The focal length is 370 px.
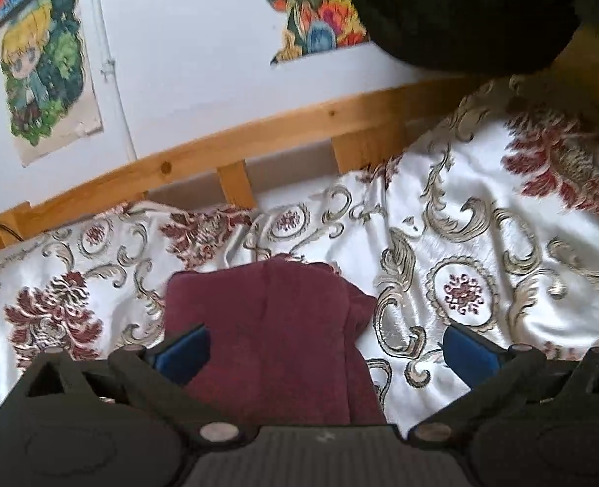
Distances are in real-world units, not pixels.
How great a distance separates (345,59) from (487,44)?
32.6cm

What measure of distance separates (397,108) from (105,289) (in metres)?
0.525

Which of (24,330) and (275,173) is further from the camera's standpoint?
(275,173)

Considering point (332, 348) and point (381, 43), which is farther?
point (381, 43)

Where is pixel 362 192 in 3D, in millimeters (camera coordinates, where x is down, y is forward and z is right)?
(-72, 501, 87)

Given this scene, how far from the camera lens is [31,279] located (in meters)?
0.450

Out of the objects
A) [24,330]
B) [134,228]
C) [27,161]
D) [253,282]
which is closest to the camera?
[253,282]

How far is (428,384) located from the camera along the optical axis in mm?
246

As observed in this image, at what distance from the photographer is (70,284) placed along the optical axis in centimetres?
47.4

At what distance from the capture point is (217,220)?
22.50 inches

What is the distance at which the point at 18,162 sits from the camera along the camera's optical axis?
639mm

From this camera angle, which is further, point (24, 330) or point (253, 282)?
point (24, 330)

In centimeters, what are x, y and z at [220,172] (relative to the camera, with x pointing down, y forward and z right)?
(-11.5, 58.0, -13.1)

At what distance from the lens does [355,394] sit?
207 mm

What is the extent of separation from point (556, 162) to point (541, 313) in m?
0.181

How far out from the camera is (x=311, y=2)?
20.72 inches

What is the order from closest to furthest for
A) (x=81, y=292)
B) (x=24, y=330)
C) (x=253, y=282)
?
(x=253, y=282), (x=24, y=330), (x=81, y=292)

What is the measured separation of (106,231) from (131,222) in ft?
0.149

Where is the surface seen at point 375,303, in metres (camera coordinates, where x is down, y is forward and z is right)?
(0.054, 0.319, 0.068)

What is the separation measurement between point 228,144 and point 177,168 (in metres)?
0.097

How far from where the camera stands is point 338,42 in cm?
55.2

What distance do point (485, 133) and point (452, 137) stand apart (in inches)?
2.06

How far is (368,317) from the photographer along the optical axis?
0.310 metres
